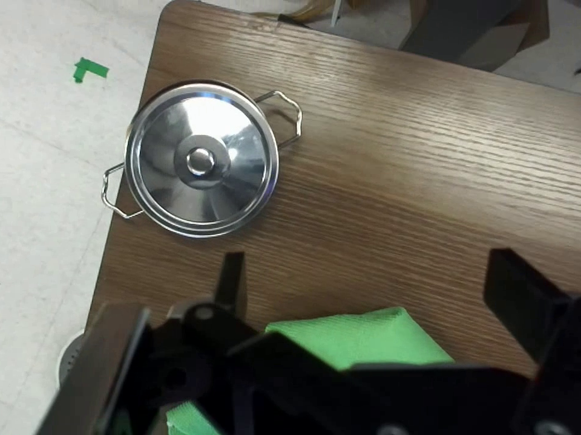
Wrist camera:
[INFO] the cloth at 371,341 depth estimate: 31.0 cm
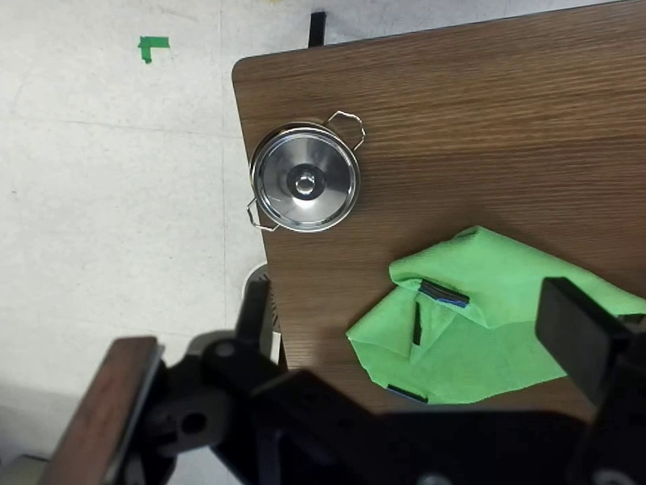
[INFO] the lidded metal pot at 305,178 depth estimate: 47.1 cm
